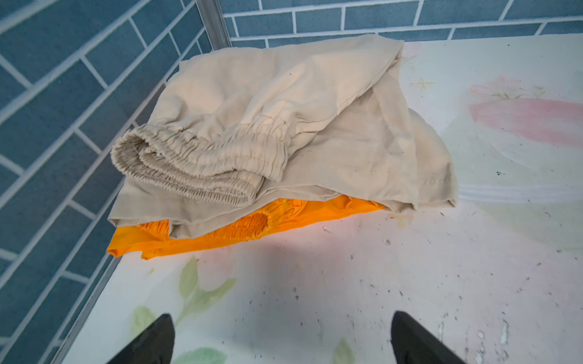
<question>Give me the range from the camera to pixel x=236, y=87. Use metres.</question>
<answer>Roughly 0.259 metres</answer>
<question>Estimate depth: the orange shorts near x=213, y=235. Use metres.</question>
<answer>Roughly 0.217 metres</answer>
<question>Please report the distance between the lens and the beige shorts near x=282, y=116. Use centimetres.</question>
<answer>Roughly 17.5 centimetres</answer>
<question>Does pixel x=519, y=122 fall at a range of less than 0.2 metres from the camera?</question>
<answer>No</answer>
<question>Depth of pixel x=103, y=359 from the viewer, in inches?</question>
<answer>Roughly 6.9 inches</answer>
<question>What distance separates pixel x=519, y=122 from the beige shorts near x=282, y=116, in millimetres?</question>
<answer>Roughly 302 millimetres</answer>
